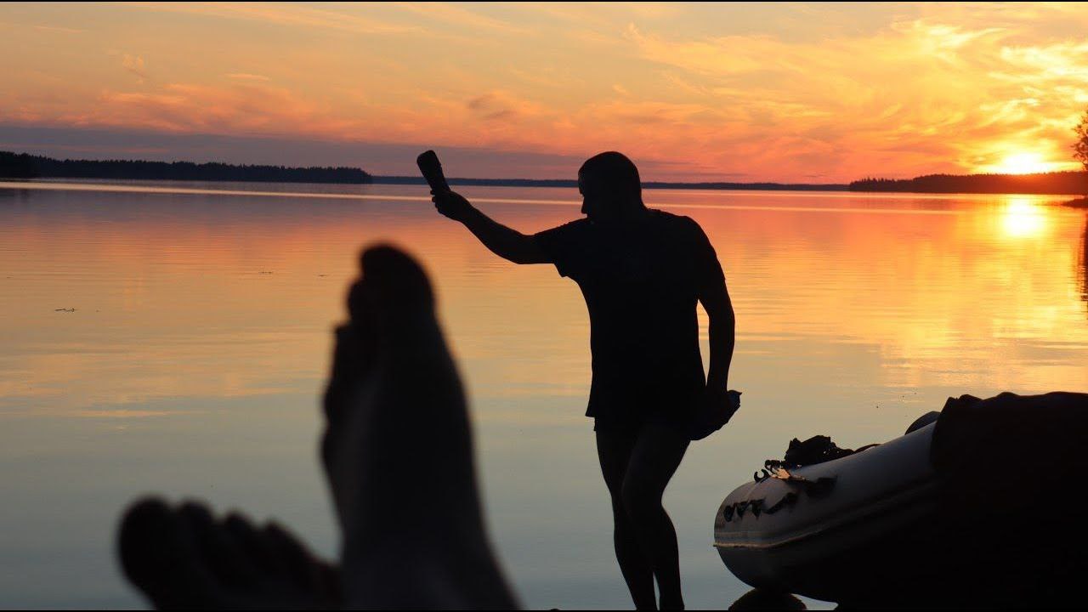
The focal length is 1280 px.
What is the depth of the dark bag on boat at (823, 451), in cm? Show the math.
Edge pixels: (783, 460), (854, 450)
True span ≈ 39.6 cm
Apparent span = sqrt((854 - 783)^2 + (460 - 450)^2) = 72 px
Distance = focal length * true span / apparent span = 1280 * 39.6 / 72 = 704.0 cm
